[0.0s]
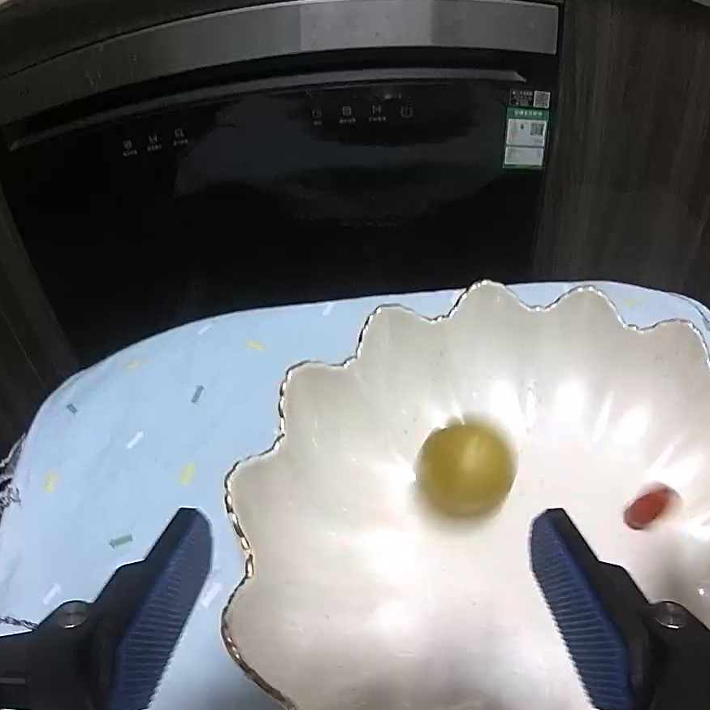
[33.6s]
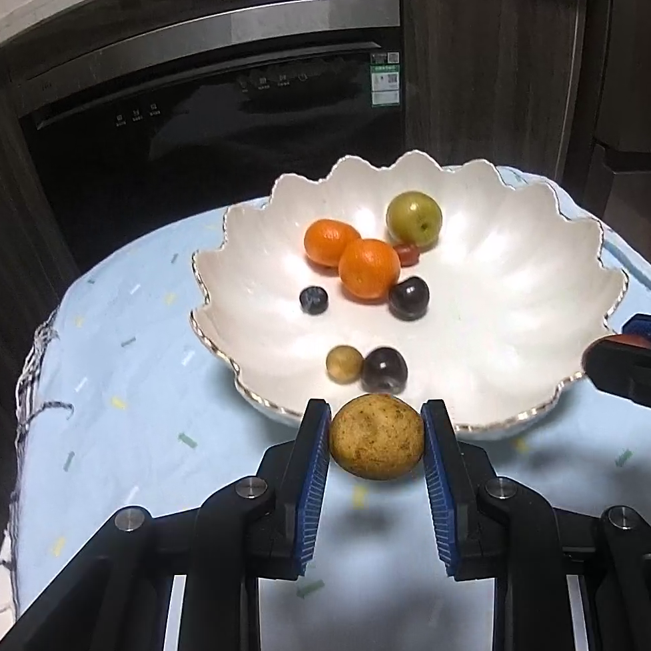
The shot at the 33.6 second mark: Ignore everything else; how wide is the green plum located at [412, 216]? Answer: around 4.7 centimetres
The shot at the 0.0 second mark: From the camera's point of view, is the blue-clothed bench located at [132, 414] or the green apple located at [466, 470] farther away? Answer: the blue-clothed bench
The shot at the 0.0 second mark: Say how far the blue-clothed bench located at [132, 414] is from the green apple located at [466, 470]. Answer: around 22.0 centimetres
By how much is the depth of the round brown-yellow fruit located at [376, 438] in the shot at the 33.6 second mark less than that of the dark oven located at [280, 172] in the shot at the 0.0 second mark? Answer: 34.9 centimetres
